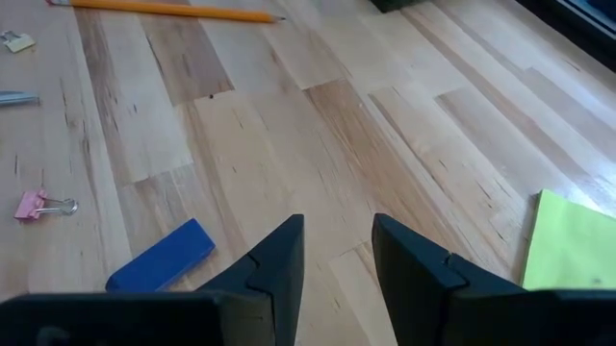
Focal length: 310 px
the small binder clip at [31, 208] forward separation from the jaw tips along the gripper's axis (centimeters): 4.8
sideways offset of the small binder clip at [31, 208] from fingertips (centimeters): 15.7 to the left
